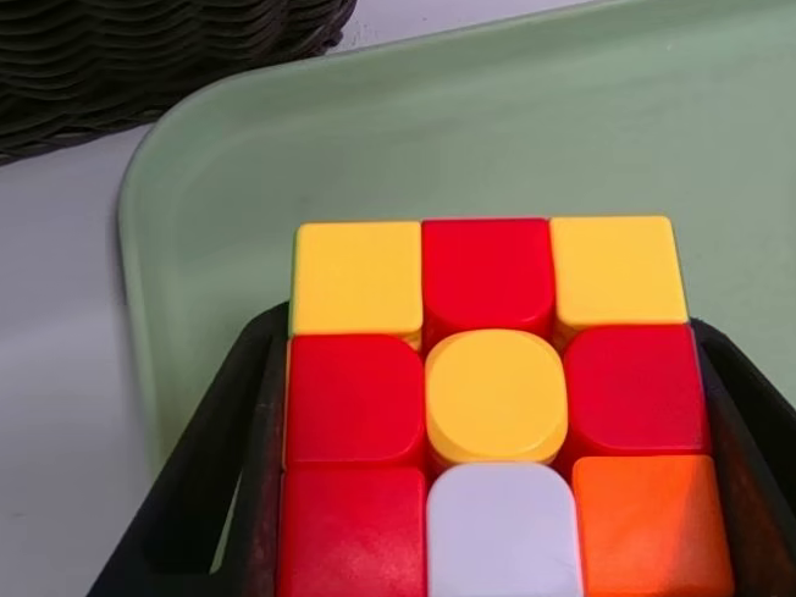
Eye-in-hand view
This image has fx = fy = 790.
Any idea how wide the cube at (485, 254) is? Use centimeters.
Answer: About 2.0 centimeters
